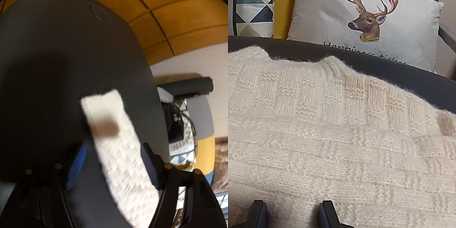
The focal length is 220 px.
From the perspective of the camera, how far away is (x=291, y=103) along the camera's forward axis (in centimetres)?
20.3

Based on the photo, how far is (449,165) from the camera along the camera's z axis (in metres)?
0.167

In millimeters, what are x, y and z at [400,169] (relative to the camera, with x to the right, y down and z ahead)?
(44, 39, 156)

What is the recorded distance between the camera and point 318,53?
1.041 feet

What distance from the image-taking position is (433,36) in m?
0.789

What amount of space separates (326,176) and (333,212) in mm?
35

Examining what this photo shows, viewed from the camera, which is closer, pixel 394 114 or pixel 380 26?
pixel 394 114

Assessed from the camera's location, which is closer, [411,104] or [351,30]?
[411,104]

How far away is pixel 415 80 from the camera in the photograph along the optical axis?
315 millimetres

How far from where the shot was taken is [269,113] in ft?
0.621

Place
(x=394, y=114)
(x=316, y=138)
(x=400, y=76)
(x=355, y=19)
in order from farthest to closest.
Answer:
(x=355, y=19), (x=400, y=76), (x=394, y=114), (x=316, y=138)

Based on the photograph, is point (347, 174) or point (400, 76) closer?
point (347, 174)

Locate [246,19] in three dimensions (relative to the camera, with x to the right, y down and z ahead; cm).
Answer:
(-31.9, -35.5, 69.9)

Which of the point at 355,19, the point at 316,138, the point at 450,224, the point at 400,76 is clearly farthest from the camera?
the point at 355,19

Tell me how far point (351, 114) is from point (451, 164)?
0.330ft

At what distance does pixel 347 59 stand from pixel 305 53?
61mm

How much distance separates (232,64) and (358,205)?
202 millimetres

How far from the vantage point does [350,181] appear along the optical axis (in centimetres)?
13.9

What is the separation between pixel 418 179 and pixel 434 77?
24.8 centimetres

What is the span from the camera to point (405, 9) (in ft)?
2.391

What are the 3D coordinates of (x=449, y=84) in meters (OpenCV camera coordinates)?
(0.184, -0.054, 0.346)

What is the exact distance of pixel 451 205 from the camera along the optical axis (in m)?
0.139

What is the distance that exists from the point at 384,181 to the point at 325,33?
2.207ft
